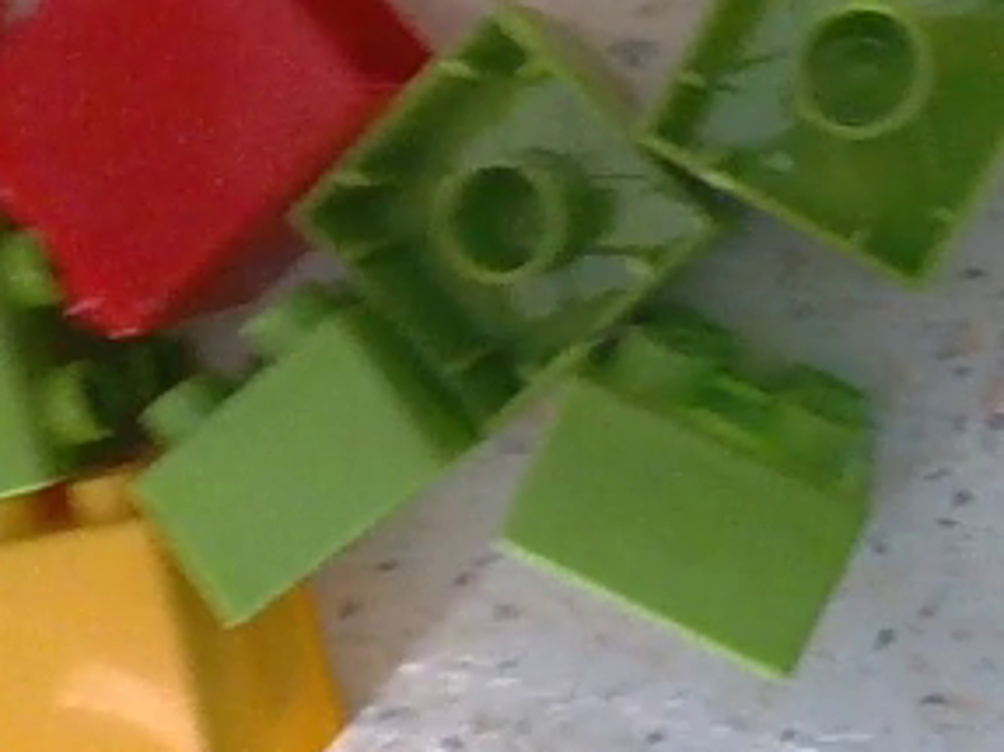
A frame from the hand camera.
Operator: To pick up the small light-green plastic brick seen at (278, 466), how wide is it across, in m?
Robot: 0.020 m
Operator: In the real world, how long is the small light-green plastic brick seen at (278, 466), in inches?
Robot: 1.3 in
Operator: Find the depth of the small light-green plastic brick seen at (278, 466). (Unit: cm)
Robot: 14.0 cm
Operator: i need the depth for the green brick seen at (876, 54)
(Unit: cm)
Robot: 13.0 cm
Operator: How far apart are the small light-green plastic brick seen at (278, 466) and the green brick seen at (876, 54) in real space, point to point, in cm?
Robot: 7.2 cm
